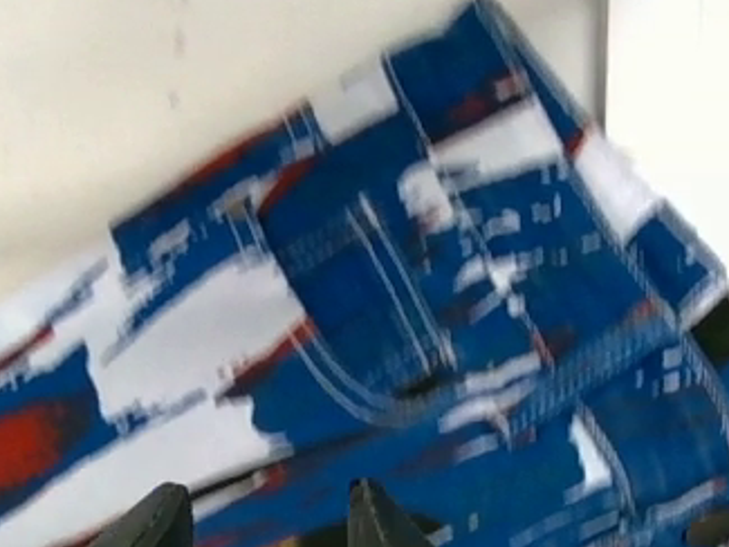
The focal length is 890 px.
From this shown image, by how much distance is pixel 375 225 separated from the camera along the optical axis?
319mm

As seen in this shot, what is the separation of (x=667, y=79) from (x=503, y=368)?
0.10 meters

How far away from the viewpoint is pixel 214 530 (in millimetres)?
299

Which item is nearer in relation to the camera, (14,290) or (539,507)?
(539,507)

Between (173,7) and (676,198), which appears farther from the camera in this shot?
(173,7)

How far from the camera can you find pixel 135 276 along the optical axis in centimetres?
33.1

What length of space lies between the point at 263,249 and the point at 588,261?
0.11 metres

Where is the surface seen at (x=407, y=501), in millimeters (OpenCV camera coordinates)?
(14, 75, 289)

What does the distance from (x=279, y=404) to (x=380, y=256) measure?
2.49 inches

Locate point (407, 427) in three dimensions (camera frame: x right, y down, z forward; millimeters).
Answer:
(14, 52, 299)

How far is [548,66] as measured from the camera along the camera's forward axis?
1.052 ft

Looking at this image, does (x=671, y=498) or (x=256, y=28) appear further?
(x=256, y=28)

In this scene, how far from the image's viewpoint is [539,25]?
0.32 metres

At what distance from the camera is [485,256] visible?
31.0cm

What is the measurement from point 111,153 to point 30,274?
0.185 ft

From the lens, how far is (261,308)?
0.32 metres

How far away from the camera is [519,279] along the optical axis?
30.6 centimetres

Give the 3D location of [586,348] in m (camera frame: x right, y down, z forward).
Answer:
(0.072, 0.025, 0.296)

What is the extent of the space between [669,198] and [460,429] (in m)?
0.10

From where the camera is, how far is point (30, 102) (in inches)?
13.82

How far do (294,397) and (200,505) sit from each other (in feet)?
0.17
